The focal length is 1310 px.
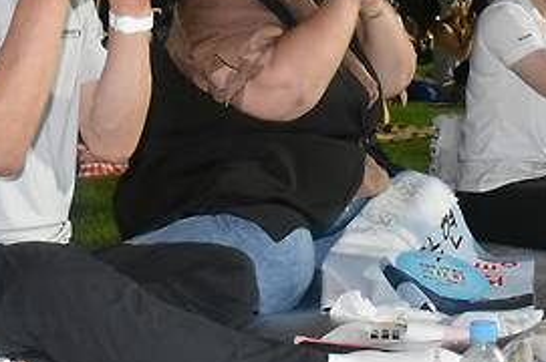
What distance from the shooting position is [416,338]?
12.2 feet

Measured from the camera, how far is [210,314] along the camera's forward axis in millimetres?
3623

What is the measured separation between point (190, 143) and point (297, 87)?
458mm

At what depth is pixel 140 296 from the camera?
298cm

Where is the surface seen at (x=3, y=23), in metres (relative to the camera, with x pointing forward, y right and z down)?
(3.23, -0.65, -0.38)

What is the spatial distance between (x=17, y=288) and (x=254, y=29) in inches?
49.8

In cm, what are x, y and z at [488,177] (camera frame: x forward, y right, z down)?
(542, 90, -1)

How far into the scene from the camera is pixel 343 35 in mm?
3767

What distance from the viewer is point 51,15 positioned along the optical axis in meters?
2.87

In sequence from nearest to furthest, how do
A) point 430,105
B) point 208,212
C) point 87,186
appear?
1. point 208,212
2. point 87,186
3. point 430,105

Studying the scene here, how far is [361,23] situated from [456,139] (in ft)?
4.27

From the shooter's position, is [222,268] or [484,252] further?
[484,252]

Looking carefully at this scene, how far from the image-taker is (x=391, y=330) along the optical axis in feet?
12.3

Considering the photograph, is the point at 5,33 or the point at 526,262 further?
the point at 526,262

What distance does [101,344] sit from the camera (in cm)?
297

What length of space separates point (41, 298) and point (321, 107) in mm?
1429

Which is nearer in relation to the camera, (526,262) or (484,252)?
(526,262)

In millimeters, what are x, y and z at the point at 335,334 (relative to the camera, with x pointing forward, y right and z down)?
(3729, 178, 434)

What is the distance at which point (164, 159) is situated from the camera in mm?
4125

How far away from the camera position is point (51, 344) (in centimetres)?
303

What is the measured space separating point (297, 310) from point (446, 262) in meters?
0.51

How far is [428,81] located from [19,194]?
14.4 metres

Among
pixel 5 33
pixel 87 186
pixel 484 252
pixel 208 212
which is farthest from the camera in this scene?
pixel 87 186
